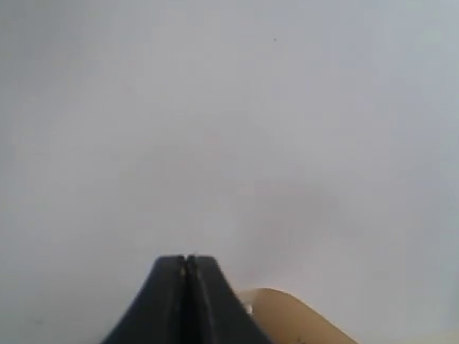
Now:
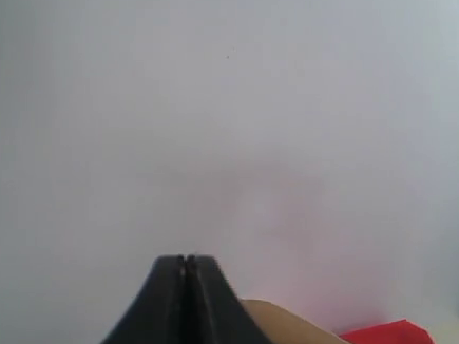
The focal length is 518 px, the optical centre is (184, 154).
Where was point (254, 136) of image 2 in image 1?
[292, 127]
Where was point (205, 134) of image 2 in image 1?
[241, 120]
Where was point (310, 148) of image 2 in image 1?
[347, 145]
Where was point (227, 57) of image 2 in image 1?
[274, 43]
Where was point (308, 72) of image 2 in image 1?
[357, 66]
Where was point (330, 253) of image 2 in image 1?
[352, 253]
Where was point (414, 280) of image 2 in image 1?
[432, 287]
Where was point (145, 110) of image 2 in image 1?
[183, 90]
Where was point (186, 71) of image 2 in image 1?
[230, 53]
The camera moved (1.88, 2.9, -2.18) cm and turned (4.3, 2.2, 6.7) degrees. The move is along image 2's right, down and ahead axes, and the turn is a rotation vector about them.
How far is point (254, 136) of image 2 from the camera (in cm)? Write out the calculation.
Match in image 1: (292, 127)
Lens distortion: small
With the camera's turn undone = (292, 127) rotated by (-4.3, -2.2, -6.7) degrees = (270, 155)
Disparity in y = 155 - 136 = 19 px
Pixels from centre = 155 - 154 = 1 px
Depth = (focal length * move down - pixels from centre * move ahead) / disparity = (518 * 2.9 - 1 * (-2.18)) / 19 = (1502.2 - (-2.18)) / 19 = 1504.38 / 19 = 79.2 cm
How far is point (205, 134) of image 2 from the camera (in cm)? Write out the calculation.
Match in image 1: (241, 120)
Lens distortion: small
With the camera's turn undone = (241, 120) rotated by (-4.3, -2.2, -6.7) degrees = (219, 154)
Disparity in y = 154 - 134 = 20 px
Pixels from centre = 154 - 154 = 0 px
Depth = (focal length * move down - pixels from centre * move ahead) / disparity = (518 * 2.9 - 0 * (-2.18)) / 20 = (1502.2 - 0) / 20 = 1502.2 / 20 = 75.1 cm
